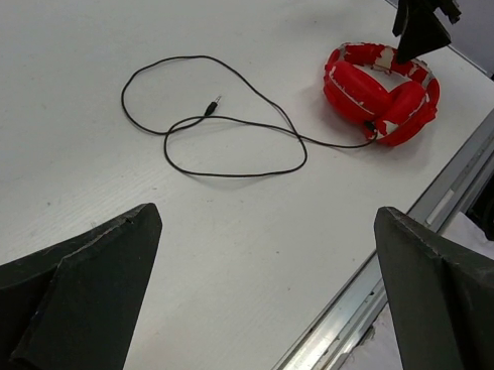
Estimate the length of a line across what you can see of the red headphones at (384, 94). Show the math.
Real size ≈ 14.9 cm
Edges: (325, 65), (432, 119)
Size in the image = √((432 − 325)² + (119 − 65)²) = 120 px
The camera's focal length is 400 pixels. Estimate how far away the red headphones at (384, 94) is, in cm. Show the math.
Distance = focal length × real size / size in the image = 400 × 14.9 / 120 = 49.7 cm
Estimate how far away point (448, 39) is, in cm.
51.2
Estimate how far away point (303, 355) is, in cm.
34.9
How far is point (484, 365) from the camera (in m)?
0.07
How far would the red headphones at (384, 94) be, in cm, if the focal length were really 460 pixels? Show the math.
Distance = focal length × real size / size in the image = 460 × 14.9 / 120 = 57.1 cm
